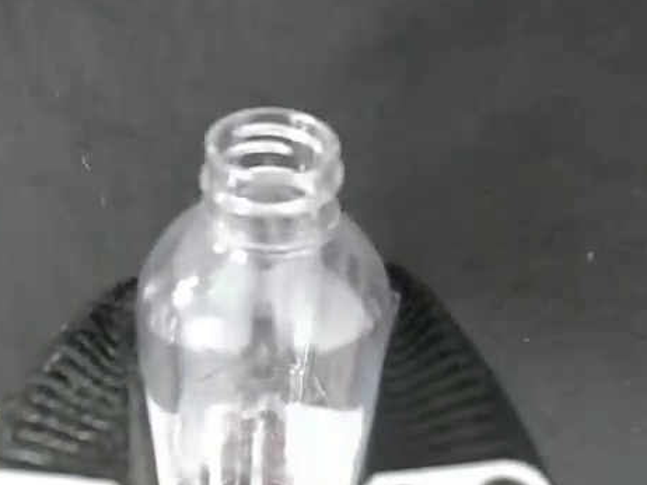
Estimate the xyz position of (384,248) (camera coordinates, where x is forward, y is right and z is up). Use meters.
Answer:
(0.176, 0.017, -0.002)

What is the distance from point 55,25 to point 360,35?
0.239 ft

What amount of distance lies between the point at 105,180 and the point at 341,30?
78 millimetres

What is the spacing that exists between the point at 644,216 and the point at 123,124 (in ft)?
0.43

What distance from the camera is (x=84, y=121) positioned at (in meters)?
0.16

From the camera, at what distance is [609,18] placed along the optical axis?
133mm

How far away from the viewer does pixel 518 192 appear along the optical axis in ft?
0.53

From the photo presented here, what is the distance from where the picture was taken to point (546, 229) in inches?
6.51

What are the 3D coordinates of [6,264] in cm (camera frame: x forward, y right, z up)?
(19.6, -9.9, -0.7)

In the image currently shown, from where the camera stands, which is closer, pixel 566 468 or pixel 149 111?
pixel 149 111

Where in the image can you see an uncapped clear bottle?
(266, 237)

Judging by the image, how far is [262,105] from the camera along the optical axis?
0.15 m

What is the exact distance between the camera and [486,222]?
16.6cm

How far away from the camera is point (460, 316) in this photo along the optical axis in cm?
18.6

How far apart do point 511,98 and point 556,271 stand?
0.169 ft

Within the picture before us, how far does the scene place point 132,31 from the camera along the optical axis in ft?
0.48

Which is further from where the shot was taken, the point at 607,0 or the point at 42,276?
the point at 42,276
